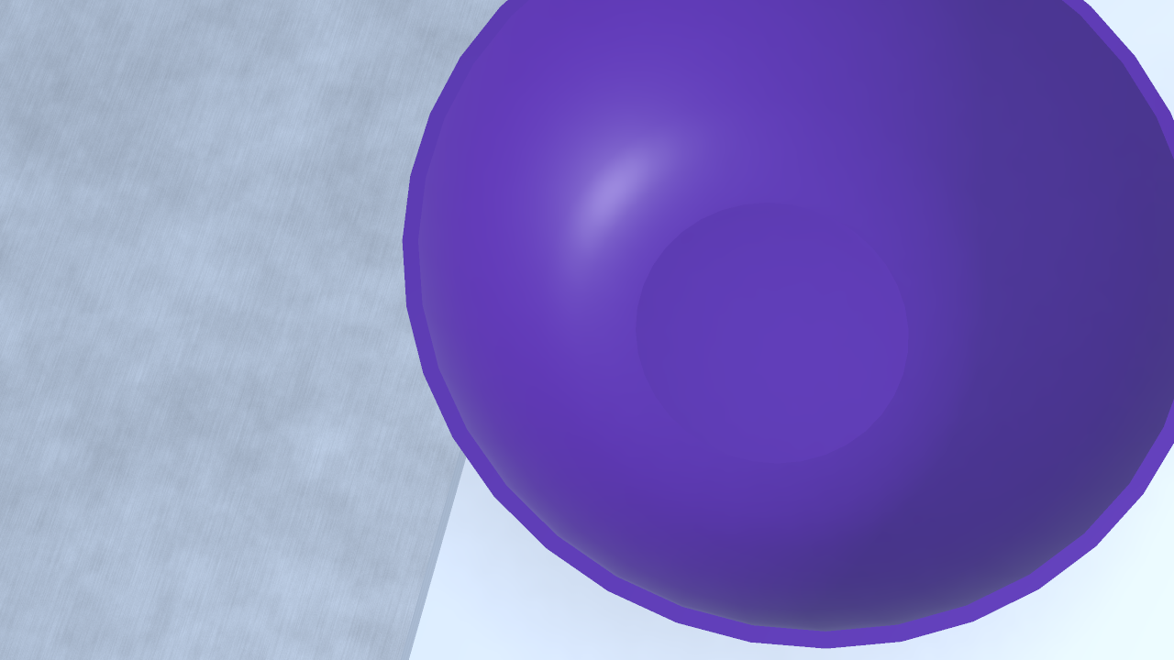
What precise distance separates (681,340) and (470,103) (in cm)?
7.5

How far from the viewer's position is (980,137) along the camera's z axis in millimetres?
356

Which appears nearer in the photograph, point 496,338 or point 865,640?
point 865,640

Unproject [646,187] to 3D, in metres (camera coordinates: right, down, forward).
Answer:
(0.013, -0.032, 0.369)

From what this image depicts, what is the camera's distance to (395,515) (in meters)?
1.251

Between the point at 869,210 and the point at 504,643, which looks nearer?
the point at 504,643

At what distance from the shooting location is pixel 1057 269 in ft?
1.138

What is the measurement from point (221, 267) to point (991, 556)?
106.6 centimetres

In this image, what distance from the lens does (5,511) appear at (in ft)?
4.101

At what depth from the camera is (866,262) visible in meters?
0.368

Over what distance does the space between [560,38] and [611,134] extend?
3.0 cm

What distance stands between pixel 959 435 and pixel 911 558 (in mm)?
35

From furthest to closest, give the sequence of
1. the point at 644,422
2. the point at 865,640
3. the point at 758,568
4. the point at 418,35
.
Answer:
the point at 418,35, the point at 644,422, the point at 758,568, the point at 865,640

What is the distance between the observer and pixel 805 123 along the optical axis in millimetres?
370

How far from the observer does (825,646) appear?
0.939 ft

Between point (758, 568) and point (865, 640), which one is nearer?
point (865, 640)

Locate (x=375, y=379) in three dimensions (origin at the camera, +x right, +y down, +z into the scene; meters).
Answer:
(-0.165, 0.039, 1.283)

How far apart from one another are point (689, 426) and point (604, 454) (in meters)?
0.022

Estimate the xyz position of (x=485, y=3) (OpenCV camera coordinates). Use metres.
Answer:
(-0.085, -0.275, 1.381)

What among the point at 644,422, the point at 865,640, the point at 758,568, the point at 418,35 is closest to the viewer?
the point at 865,640

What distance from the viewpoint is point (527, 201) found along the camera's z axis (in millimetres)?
351

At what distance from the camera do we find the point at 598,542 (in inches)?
12.48

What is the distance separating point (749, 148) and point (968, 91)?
0.164ft
